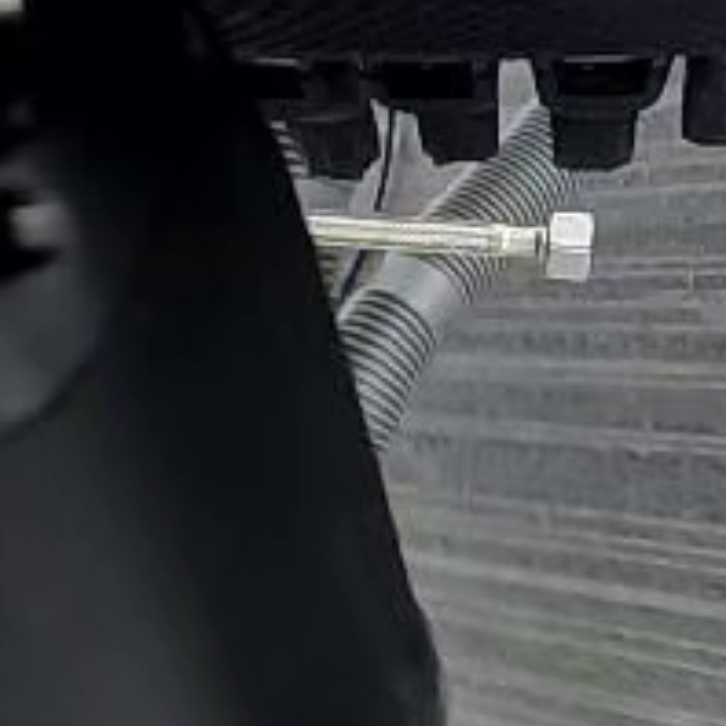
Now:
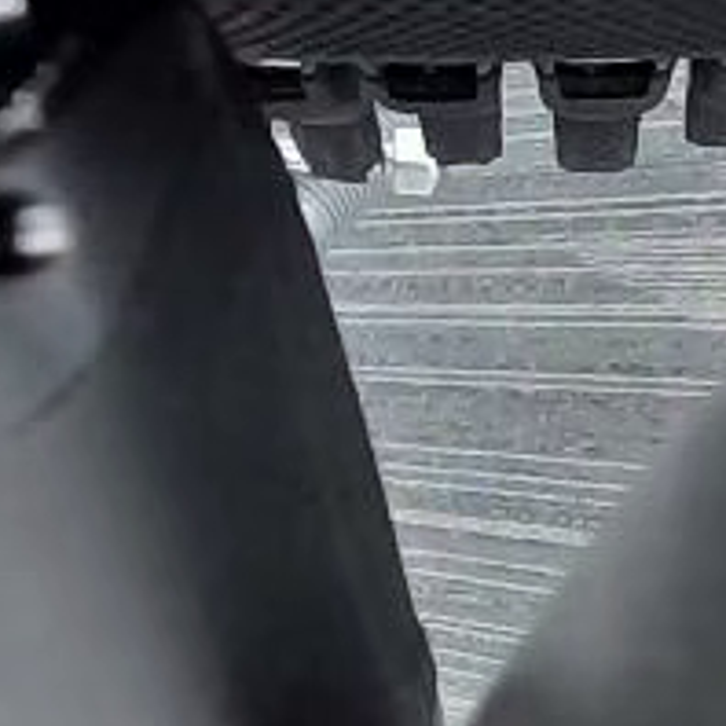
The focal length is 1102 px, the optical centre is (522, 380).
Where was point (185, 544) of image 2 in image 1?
on the gripper
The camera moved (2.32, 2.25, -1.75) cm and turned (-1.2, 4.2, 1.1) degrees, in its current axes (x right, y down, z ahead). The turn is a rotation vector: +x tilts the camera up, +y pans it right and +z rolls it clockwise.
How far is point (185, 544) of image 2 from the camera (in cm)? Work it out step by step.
In image 1: it moves with the camera, so can't triangulate
Depth ~ 5.6 cm
